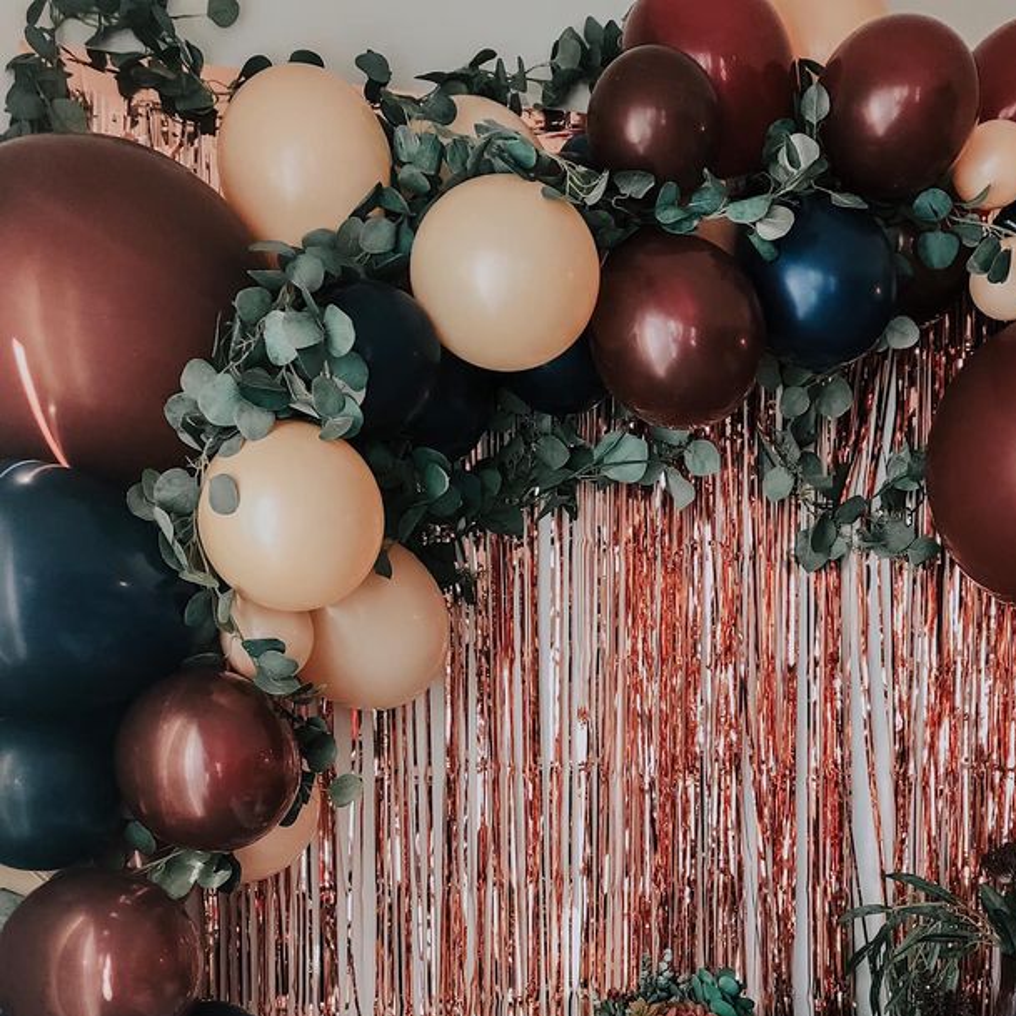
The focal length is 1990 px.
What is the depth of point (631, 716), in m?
2.889
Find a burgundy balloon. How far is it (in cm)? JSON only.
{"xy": [676, 329], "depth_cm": 237.7}
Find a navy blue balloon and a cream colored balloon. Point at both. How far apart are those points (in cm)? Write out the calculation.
Navy blue balloon: pixel (826, 286), depth ≈ 245.4 cm
Cream colored balloon: pixel (504, 272), depth ≈ 227.4 cm
Difference across the image ≈ 38.9 cm
Depth difference = 245.4 - 227.4 = 18.0 cm
Straight-line distance = √(difference across the image² + depth difference²) = √(38.9² + 18.0²) = 42.9 cm
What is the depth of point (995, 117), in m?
2.575
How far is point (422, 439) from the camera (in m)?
2.509
